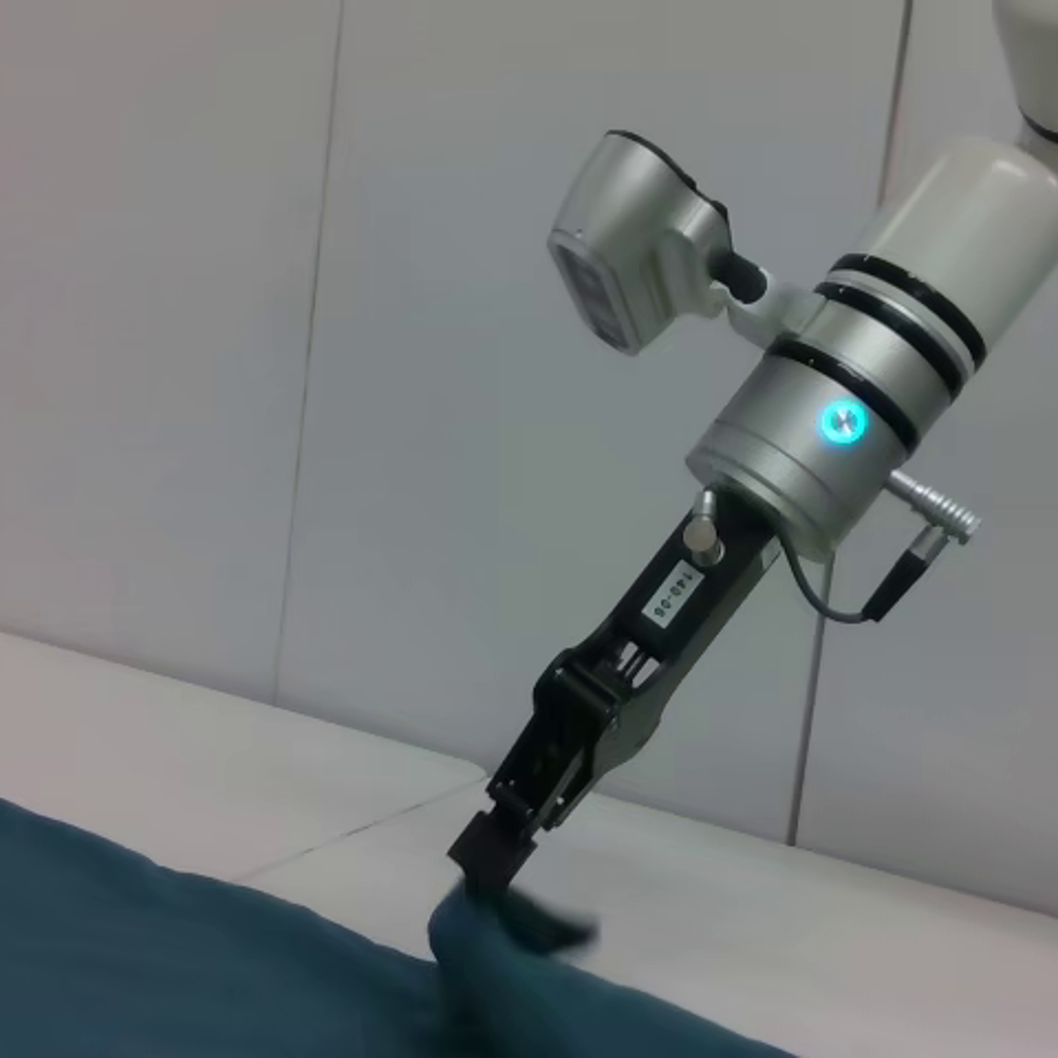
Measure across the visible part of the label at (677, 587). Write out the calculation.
Physical size ≈ 2.5 cm
Opposite edges: (652, 621), (693, 567)
Apparent size = √((693 − 652)² + (621 − 567)²) = 68 px
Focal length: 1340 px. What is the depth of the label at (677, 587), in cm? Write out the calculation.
Depth = focal length × physical size / apparent size = 1340 × 2.5 / 68 = 49.3 cm
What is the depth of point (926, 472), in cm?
76.6
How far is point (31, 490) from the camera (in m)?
1.079
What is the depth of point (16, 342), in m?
1.075
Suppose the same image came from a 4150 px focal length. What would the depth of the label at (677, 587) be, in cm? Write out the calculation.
Depth = focal length × physical size / apparent size = 4150 × 2.5 / 68 = 152.6 cm
